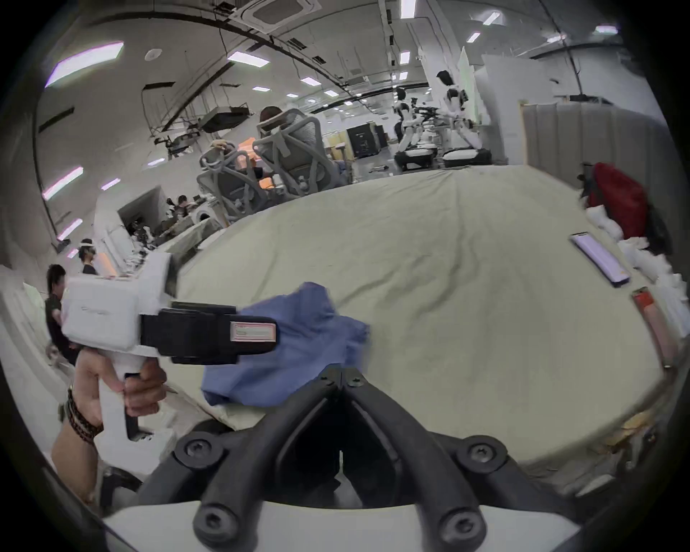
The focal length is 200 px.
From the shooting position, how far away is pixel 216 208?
7.575 feet

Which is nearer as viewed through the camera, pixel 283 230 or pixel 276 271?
pixel 276 271

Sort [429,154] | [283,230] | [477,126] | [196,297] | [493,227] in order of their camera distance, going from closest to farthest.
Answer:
[493,227], [196,297], [283,230], [477,126], [429,154]

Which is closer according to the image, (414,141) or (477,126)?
(477,126)

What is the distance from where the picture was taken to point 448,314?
0.244 meters

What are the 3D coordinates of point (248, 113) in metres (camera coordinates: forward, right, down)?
(5.097, -3.370, -5.695)

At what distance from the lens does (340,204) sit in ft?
2.617

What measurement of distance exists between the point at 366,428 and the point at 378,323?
0.697ft

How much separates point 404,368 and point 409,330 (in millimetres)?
55

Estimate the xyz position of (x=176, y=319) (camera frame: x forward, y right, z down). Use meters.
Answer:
(0.123, -0.133, 0.034)

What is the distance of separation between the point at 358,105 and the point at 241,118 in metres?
4.067

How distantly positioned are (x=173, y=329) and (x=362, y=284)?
0.929 ft

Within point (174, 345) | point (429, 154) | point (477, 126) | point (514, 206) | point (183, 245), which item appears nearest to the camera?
point (174, 345)

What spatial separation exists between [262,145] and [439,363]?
4.892ft

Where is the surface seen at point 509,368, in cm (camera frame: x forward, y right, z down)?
(15.7, 17.5, 9.9)

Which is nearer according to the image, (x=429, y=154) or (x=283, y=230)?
(x=283, y=230)

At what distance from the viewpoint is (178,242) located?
5.119 feet

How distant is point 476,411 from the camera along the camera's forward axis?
14.1 centimetres

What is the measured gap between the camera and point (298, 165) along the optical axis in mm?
1283

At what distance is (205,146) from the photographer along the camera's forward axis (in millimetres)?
5249

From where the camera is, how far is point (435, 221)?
0.456 m

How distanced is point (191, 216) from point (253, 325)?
10.932ft

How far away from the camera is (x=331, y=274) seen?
40.3 cm
